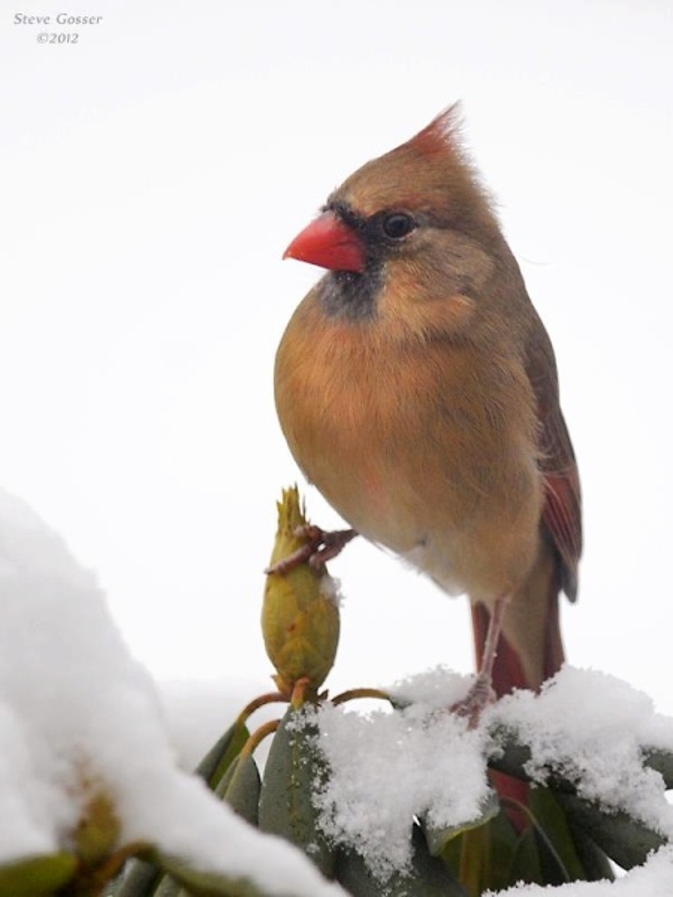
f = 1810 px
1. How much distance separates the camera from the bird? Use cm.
Seen from the camera, the bird lies at a depth of 41.4 centimetres.
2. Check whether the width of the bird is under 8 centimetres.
Yes.
